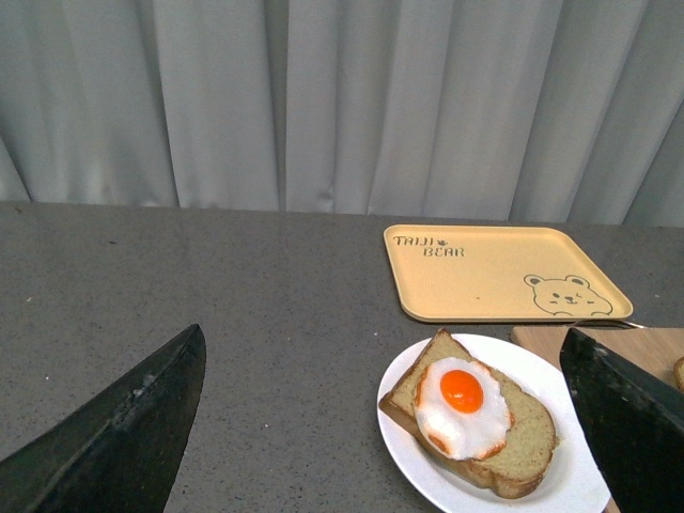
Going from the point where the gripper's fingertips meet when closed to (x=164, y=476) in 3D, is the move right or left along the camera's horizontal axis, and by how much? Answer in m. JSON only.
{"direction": "left", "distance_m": 0.043}

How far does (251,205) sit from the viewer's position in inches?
29.38

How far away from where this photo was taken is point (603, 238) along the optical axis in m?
0.734

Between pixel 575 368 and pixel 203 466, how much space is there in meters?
0.342

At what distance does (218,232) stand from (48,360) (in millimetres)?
301

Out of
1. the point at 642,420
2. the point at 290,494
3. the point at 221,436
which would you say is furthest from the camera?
the point at 221,436

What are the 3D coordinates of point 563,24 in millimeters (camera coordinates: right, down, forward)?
(320, -343, 607)

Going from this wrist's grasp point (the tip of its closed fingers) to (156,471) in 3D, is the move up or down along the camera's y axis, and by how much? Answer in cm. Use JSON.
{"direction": "down", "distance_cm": 1.7}

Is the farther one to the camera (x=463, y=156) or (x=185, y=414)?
(x=463, y=156)

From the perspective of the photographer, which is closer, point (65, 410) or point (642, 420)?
point (642, 420)

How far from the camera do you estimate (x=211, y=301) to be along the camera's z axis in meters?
0.534

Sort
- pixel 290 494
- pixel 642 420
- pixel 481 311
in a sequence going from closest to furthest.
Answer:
pixel 642 420
pixel 290 494
pixel 481 311

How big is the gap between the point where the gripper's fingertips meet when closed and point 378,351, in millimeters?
386

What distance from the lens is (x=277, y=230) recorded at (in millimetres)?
694

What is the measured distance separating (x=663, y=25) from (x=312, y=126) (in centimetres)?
52.4

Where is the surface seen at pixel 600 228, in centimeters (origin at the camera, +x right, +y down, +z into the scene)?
(47.0, -6.3, 76.8)

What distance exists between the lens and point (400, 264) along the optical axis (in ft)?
2.046

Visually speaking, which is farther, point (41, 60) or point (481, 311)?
point (41, 60)

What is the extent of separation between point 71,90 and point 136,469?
0.740 m

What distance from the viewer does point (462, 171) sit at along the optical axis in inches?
27.90

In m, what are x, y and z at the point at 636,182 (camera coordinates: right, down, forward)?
(0.510, -0.139, 0.730)

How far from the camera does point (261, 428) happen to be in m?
0.387

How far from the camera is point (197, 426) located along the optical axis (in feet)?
1.263

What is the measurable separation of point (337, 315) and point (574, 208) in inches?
20.83

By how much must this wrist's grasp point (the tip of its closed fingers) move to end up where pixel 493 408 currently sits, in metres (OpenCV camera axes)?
(0.117, 0.099, 0.249)

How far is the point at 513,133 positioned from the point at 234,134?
17.37 inches

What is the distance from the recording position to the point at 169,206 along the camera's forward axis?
29.24 inches
